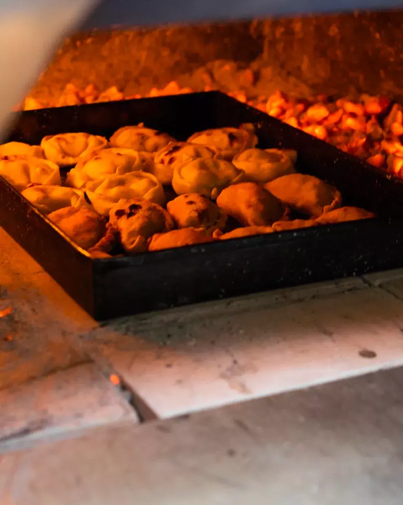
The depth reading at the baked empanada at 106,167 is 1.4 m.
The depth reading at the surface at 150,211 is 1.2 m.
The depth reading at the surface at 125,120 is 1.6 m.
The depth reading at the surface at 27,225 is 1.2 m.
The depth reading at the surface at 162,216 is 1.2 m.
